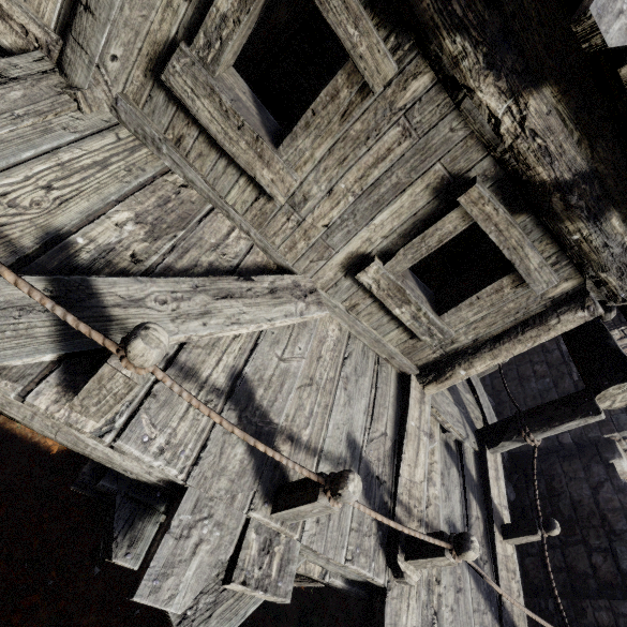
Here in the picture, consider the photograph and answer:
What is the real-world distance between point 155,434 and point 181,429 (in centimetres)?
17

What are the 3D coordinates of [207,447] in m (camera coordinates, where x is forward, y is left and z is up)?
(2.38, 0.74, -0.93)

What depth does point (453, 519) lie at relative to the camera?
4.35 meters

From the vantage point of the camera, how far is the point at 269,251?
144 inches

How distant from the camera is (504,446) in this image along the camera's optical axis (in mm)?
5311

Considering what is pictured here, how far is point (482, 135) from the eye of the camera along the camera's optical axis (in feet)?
8.83

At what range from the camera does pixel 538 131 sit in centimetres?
253

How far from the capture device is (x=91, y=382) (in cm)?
175

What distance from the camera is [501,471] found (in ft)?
17.9

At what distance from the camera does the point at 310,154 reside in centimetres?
308

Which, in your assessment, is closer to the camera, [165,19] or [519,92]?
[519,92]

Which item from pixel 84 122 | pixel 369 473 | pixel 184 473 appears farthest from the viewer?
pixel 369 473

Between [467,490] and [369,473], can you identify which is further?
[467,490]

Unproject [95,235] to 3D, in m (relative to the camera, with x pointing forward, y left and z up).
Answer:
(2.46, 1.55, 0.56)

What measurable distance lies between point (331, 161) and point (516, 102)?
1.43 meters

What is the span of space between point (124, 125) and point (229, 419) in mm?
2731

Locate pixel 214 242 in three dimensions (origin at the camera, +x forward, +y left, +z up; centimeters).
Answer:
(325, 93, 67)

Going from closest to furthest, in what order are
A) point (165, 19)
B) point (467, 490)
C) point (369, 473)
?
point (165, 19) → point (369, 473) → point (467, 490)

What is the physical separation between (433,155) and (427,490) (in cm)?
366

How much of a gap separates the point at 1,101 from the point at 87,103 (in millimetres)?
595

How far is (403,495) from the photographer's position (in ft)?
11.7

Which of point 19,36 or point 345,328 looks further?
point 345,328

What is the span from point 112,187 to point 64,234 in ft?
2.07
